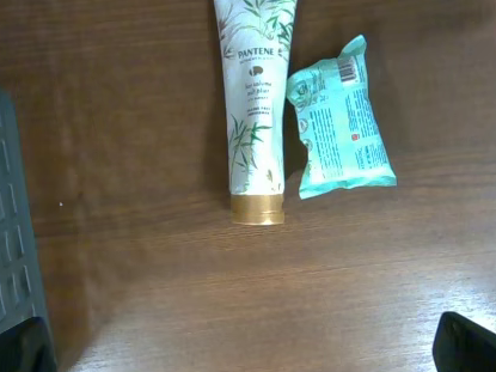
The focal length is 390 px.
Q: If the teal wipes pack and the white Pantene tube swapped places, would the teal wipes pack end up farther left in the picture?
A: Yes
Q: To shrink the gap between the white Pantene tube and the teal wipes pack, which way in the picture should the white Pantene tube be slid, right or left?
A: Right
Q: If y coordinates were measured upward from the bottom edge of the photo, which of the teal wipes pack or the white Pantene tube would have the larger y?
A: The white Pantene tube
